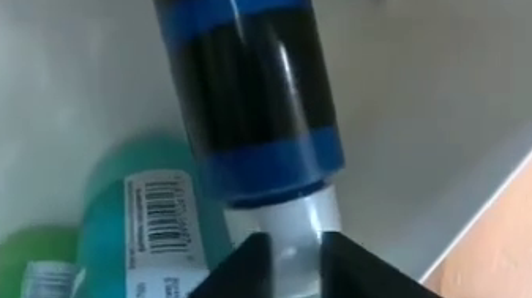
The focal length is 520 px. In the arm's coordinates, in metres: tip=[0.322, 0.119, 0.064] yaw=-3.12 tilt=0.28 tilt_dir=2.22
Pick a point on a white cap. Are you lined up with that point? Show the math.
White cap: at (297, 219)
Going straight down, the gripper lands at: (308, 257)
Error right in the image ≈ -0.003 m
Error up in the image ≈ 0.009 m
Image right, in the arm's axes = (cos(yaw), sin(yaw)) = (cos(-3.12), sin(-3.12)) = (-1.000, -0.022)
Image up, in the arm's axes = (-sin(yaw), cos(yaw)) = (0.022, -1.000)
Move = error right * image right + error up * image up = -0.003 * (-1.000, -0.022) + 0.009 * (0.022, -1.000) = (0.003, -0.009) m
Goal = tip + move = (0.322, 0.119) + (0.003, -0.009) = (0.325, 0.110) m
Length of the move = sqrt(0.003^2 + (-0.009)^2) = 0.009 m
Lined up (within 0.02 m)? 0.009 < 0.02, so yes
